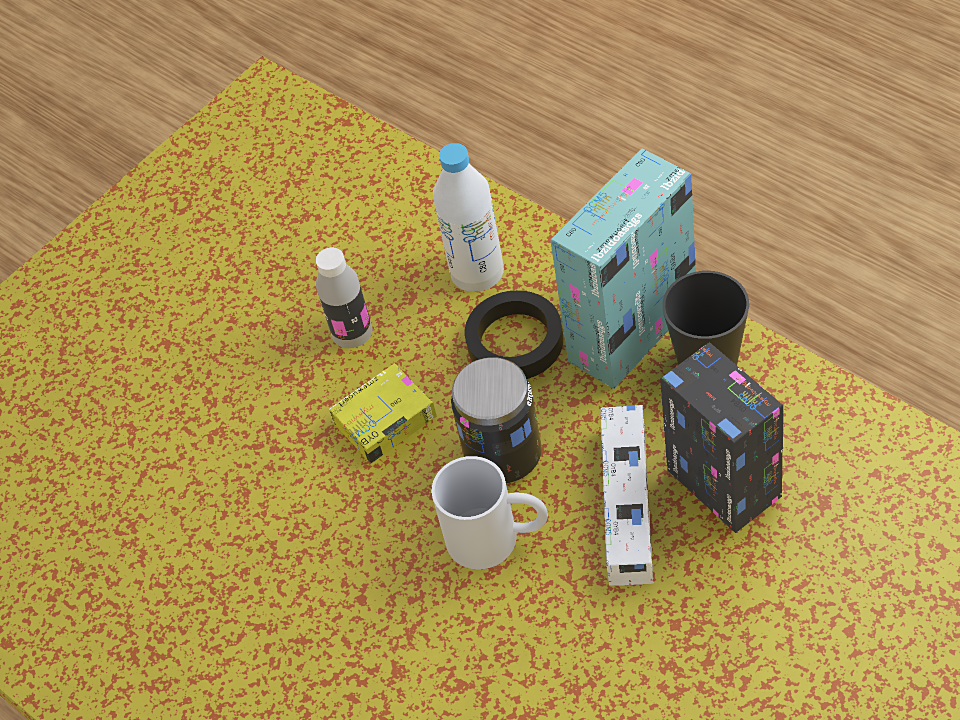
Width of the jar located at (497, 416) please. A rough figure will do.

8 cm.

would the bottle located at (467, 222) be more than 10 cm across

No.

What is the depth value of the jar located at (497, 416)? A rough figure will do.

173 cm.

